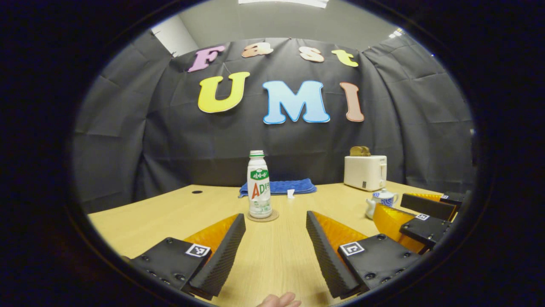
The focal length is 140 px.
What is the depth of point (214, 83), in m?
0.711
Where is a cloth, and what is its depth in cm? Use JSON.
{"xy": [283, 186], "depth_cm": 61.8}
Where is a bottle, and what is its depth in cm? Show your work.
Position in the image: (259, 186)
Endpoints: (246, 185), (269, 183)
Apparent size = √((269 − 246)² + (185 − 183)²) = 23 px
Actual size ≈ 5.9 cm
Distance = focal length × actual size / apparent size = 140 × 5.9 / 23 = 35.9 cm
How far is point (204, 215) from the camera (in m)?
0.349
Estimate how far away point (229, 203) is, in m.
0.471
